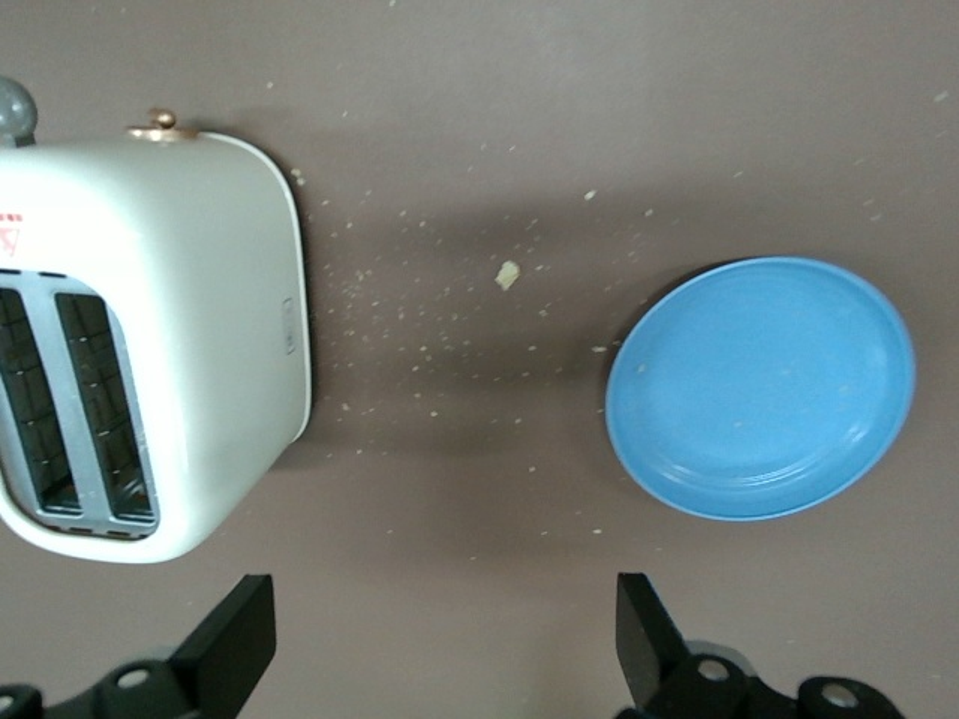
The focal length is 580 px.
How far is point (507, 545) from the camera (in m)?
0.492
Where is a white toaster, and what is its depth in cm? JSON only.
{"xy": [152, 345], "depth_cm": 26.8}
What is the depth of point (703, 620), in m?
0.502
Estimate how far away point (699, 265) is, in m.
0.385
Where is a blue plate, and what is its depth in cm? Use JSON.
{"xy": [761, 387], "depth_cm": 40.8}
